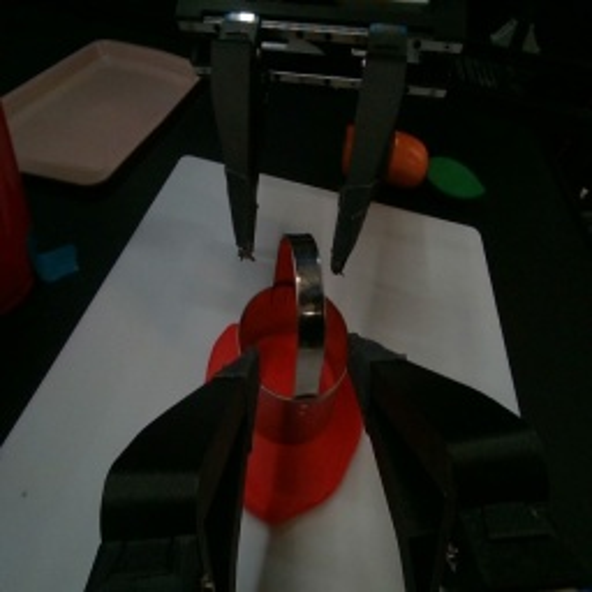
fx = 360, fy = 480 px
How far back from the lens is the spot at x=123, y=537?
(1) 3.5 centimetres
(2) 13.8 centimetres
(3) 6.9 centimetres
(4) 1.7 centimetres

3

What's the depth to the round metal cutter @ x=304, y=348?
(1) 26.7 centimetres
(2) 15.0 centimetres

2

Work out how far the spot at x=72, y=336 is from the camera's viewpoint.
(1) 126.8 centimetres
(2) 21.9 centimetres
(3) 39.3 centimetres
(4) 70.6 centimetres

2

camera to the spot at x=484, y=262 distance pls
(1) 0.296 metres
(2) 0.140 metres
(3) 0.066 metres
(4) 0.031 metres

1

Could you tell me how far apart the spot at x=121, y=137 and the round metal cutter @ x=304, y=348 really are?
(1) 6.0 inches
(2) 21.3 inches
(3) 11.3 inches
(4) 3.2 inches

3

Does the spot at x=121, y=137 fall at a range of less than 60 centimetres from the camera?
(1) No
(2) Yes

2

